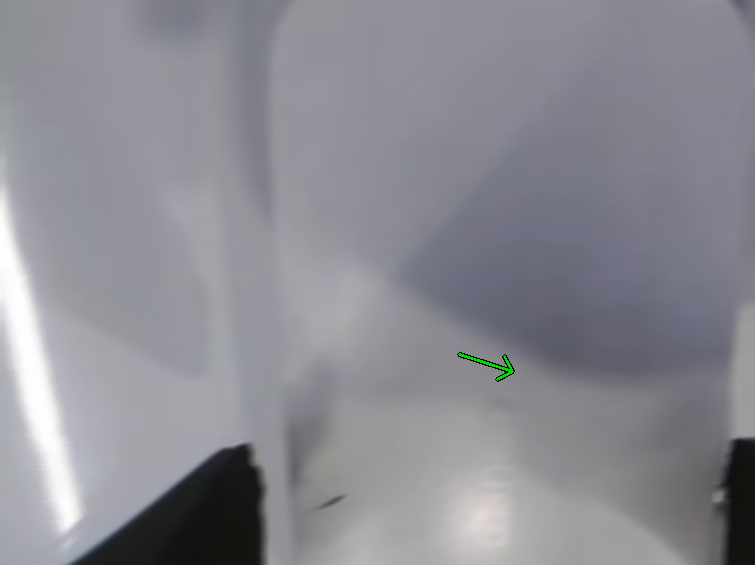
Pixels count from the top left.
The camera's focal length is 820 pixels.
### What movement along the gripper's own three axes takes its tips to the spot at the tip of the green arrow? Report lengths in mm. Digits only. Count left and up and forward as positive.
[-3, +21, -1]

